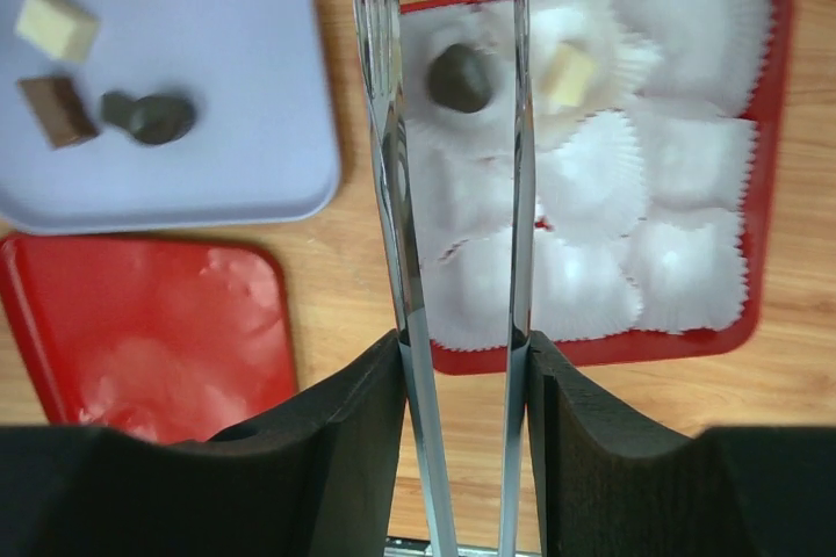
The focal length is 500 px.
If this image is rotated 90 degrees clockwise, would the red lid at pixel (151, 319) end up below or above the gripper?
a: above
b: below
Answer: a
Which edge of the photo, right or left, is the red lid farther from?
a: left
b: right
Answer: b
